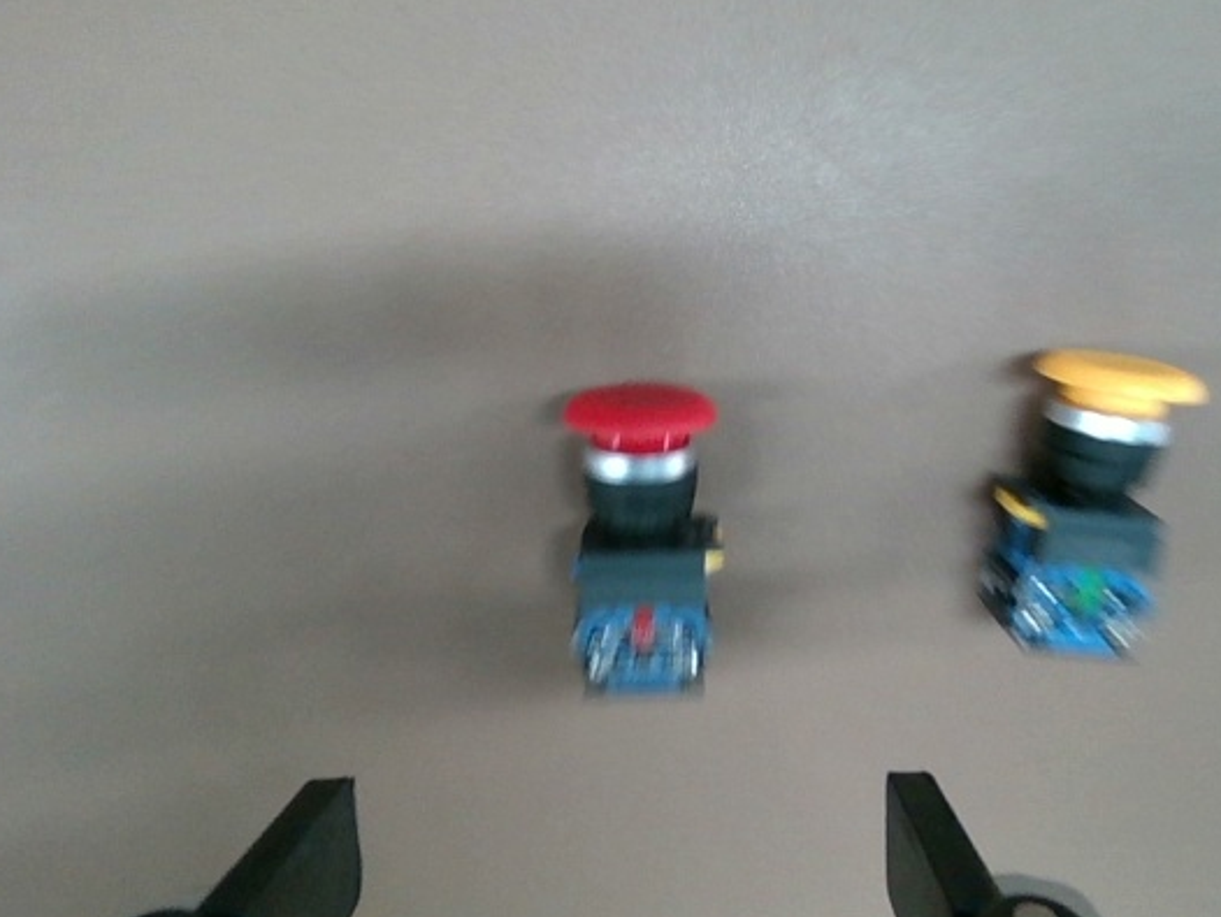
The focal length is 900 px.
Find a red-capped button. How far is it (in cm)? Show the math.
Location: (637, 419)
Opposite edges: (565, 419), (716, 419)
Size in the image = 716 − 565 = 151 px
True size ≈ 3.7 cm
Distance = focal length × true size / size in the image = 900 × 3.7 / 151 = 22.1 cm
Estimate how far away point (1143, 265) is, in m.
0.243
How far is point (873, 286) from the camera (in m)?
0.241
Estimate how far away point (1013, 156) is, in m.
0.235
